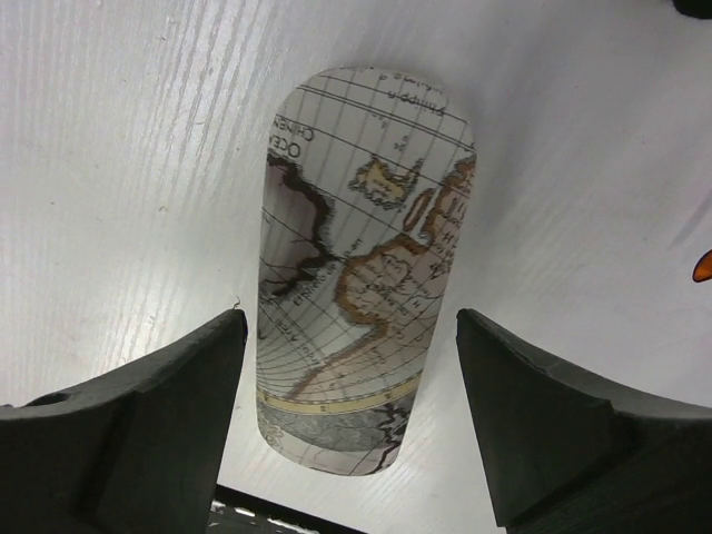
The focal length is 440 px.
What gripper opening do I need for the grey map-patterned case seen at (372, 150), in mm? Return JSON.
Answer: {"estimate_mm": 62}
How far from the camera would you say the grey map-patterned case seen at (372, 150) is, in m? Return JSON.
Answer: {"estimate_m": 0.122}
